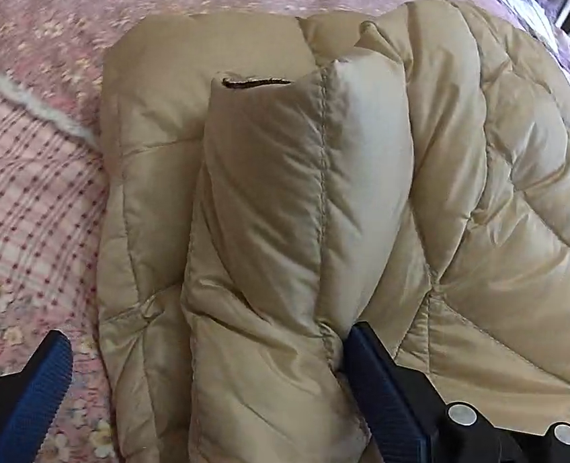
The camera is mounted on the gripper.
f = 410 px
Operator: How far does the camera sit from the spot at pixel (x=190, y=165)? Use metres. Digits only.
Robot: 0.131
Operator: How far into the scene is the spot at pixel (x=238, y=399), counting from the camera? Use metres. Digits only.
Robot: 0.094
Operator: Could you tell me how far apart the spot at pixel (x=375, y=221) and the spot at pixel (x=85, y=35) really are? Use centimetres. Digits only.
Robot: 19.2
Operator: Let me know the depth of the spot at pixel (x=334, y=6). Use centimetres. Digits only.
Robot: 35.7
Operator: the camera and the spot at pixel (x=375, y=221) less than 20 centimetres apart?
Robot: Yes
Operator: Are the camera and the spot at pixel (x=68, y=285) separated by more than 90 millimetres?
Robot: Yes
